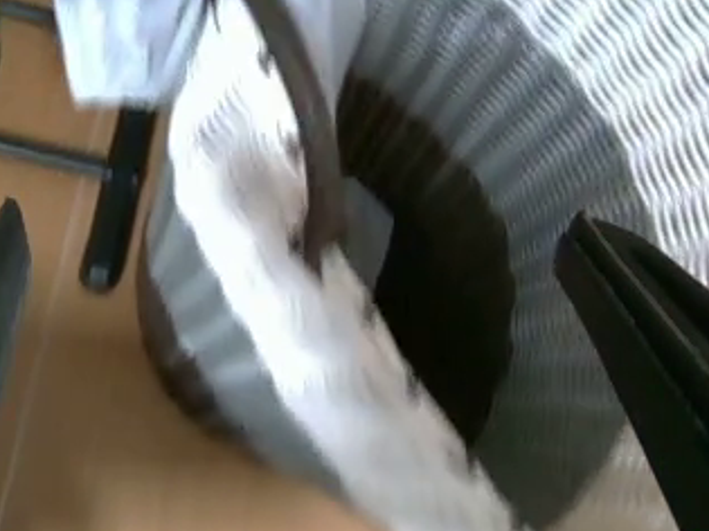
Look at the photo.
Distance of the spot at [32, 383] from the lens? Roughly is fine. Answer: approx. 26 inches
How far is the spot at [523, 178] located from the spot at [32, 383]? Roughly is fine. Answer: approx. 19 inches
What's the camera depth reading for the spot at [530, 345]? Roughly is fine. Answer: approx. 26 inches
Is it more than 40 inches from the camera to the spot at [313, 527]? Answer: no
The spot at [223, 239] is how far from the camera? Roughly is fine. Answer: approx. 15 inches
